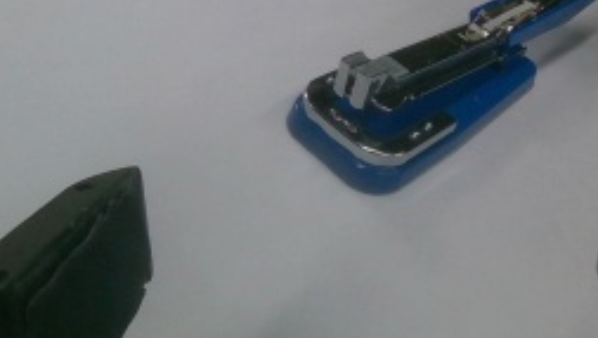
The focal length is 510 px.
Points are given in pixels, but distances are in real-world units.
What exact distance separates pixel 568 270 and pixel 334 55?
0.144 m

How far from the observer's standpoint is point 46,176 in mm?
182

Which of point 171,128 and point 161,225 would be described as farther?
point 171,128

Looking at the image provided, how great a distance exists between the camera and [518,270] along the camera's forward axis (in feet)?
0.589

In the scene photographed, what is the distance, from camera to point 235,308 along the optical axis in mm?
157

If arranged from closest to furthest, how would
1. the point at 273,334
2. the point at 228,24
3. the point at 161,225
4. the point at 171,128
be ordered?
the point at 273,334, the point at 161,225, the point at 171,128, the point at 228,24

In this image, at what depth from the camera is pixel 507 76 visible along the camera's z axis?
9.67 inches

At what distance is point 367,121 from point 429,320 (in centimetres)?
7.7

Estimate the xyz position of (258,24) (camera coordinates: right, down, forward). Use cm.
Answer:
(-2.1, -7.5, 26.6)

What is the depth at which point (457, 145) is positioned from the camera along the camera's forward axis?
0.218m

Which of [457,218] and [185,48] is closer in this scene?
[457,218]

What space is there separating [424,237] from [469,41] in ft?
0.320

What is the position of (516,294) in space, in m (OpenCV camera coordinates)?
(0.075, 0.043, 0.173)

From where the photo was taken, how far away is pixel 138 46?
0.240 meters

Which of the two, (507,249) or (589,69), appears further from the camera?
(589,69)

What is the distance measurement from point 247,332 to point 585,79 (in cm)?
23.3

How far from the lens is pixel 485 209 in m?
0.198

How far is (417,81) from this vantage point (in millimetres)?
204

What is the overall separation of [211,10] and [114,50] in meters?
0.059

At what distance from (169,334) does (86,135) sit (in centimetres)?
8.8

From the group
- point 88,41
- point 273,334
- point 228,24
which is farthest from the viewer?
point 228,24

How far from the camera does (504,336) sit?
161mm

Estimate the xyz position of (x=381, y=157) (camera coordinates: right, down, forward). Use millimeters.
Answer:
(31, -4, 189)
